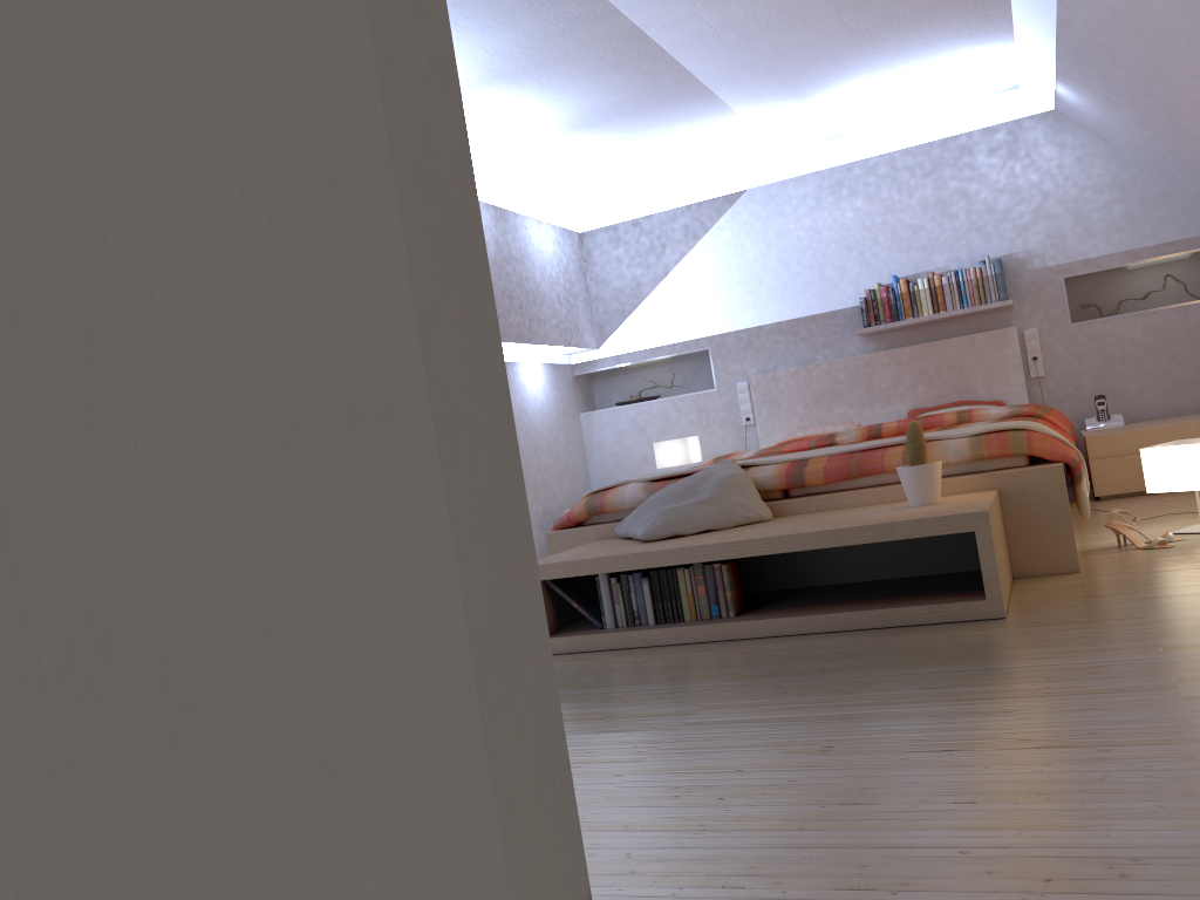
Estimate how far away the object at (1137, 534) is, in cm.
368.4
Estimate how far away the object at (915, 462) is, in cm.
336.7
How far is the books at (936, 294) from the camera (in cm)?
628.3
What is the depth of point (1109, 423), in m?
5.833
